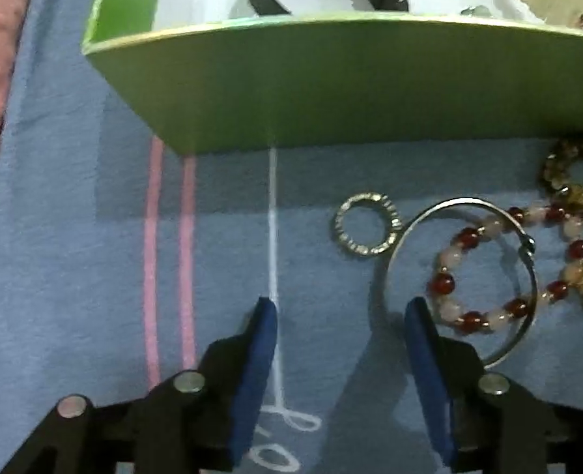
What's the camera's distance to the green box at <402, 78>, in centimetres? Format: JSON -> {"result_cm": 9.5}
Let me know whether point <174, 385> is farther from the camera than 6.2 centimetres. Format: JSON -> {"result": true}
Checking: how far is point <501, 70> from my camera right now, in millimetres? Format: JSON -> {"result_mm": 88}
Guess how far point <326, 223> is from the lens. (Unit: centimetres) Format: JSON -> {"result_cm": 13.8}
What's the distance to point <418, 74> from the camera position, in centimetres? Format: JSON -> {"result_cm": 9.2}
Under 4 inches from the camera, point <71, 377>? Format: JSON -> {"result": false}
